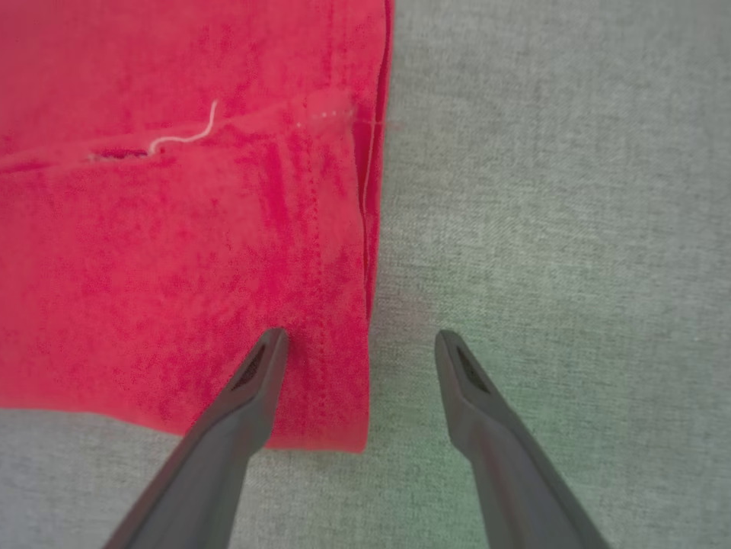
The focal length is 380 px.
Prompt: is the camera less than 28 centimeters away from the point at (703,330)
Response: yes

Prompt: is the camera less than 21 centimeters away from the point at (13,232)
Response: yes

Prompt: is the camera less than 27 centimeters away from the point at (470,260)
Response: yes

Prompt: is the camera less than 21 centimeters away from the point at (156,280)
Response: yes

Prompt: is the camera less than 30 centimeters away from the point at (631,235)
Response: yes

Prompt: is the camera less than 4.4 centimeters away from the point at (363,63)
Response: no

